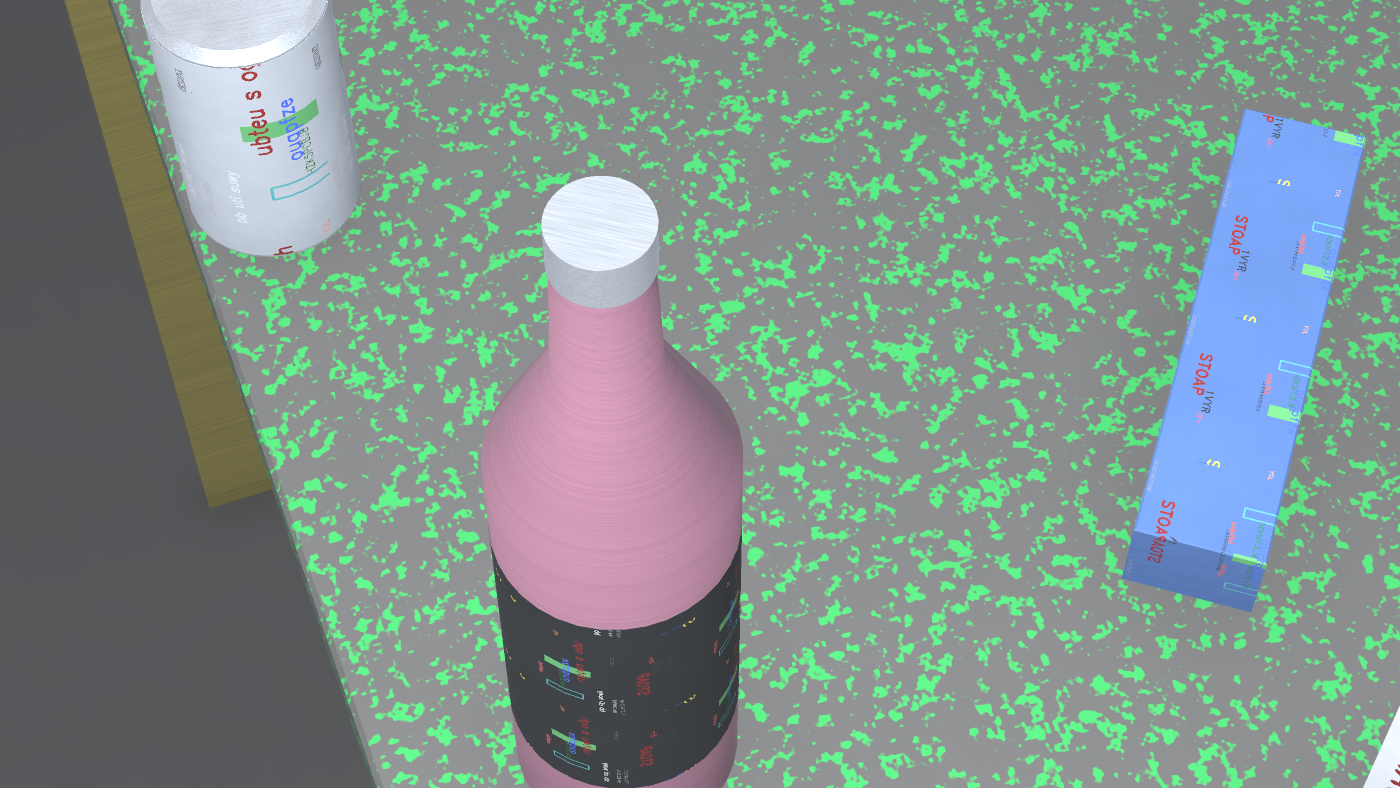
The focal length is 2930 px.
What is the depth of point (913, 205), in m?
1.125
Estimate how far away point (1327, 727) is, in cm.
100.7
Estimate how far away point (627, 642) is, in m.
0.866
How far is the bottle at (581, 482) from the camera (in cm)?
83.7
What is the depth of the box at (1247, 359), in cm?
102.9
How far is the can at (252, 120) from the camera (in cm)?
105.3
